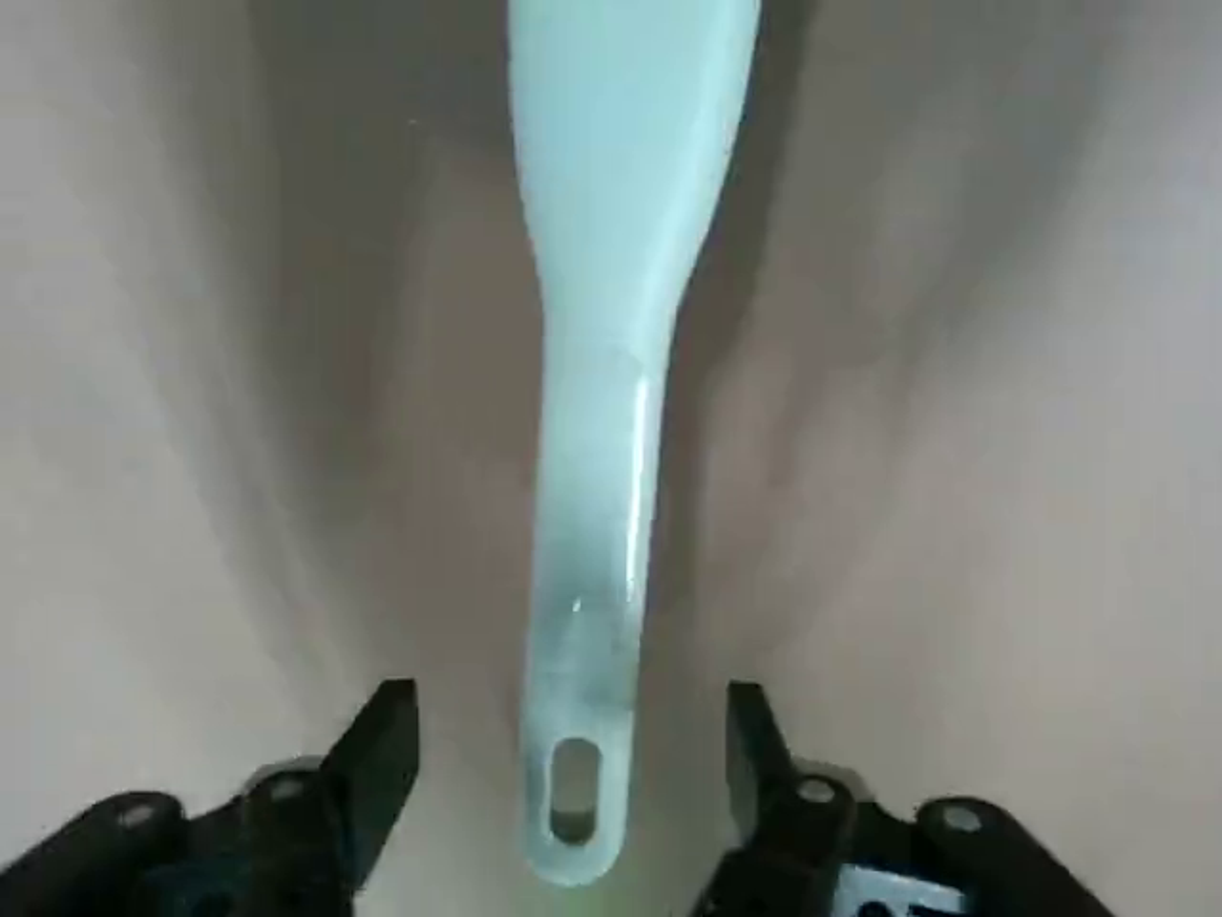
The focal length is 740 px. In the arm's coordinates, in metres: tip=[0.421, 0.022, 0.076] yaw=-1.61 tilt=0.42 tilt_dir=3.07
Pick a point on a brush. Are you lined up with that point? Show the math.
Brush: pixel (611, 384)
Spot straight below the gripper: (575, 709)
Gap right in the image ≈ 0.007 m
Gap up in the image ≈ 0.065 m
Image right, in the arm's axes = (cos(yaw), sin(yaw)) = (cos(-1.61), sin(-1.61)) = (-0.039, -0.999)
Image up, in the arm's axes = (-sin(yaw), cos(yaw)) = (0.999, -0.039)
Move = gap right · image right + gap up · image up = 0.007 · (-0.039, -0.999) + 0.065 · (0.999, -0.039) = (0.065, -0.010) m
New position = tip + move = (0.421, 0.022) + (0.065, -0.010) = (0.486, 0.012) m
Length of the move = √(0.065² + (-0.010)²) = 0.066 m
Lined up (within 0.02 m)? 0.066 ≥ 0.02, so no
